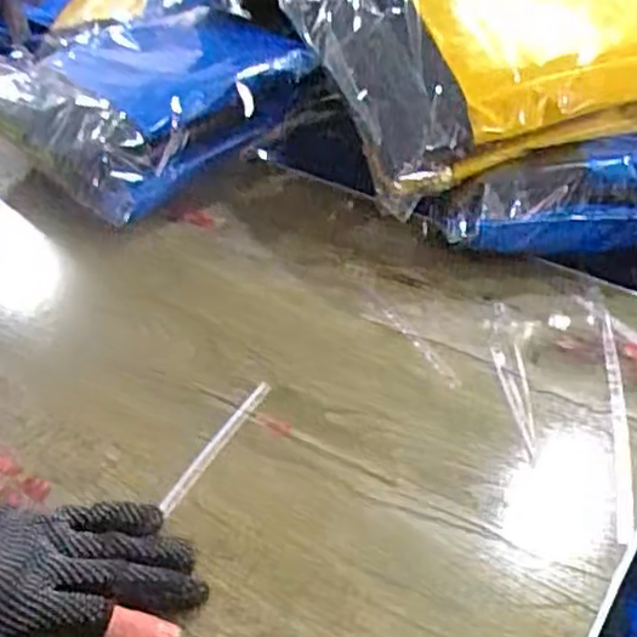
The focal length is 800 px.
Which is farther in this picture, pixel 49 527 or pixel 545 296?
pixel 545 296

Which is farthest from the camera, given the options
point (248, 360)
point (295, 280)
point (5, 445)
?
point (295, 280)

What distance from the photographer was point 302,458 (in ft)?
1.644

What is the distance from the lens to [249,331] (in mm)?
582

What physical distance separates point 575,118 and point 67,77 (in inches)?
16.64

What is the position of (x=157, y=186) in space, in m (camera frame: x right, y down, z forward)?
(-0.131, -0.107, 0.657)

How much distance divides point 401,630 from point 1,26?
1.568 m

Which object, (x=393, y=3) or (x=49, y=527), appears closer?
(x=49, y=527)

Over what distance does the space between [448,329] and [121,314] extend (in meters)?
0.243

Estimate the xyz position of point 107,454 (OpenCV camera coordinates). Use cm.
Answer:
(-13.2, 8.5, 50.3)

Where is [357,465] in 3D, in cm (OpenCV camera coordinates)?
(2.4, 9.1, 49.4)

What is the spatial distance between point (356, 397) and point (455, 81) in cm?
24.0

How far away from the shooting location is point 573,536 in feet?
1.485

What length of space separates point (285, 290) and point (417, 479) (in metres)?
0.195

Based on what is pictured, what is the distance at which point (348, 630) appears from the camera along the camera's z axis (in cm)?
41.5

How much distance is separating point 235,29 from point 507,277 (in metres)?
0.353

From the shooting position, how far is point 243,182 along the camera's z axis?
27.72 inches

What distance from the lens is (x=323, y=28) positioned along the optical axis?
2.068ft

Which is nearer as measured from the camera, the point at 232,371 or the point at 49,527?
the point at 49,527

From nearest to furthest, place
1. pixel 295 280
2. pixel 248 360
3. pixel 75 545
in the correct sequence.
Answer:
pixel 75 545, pixel 248 360, pixel 295 280

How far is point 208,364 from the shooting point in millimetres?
559

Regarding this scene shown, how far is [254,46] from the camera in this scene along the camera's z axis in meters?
0.734

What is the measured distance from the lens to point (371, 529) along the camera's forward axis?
463mm
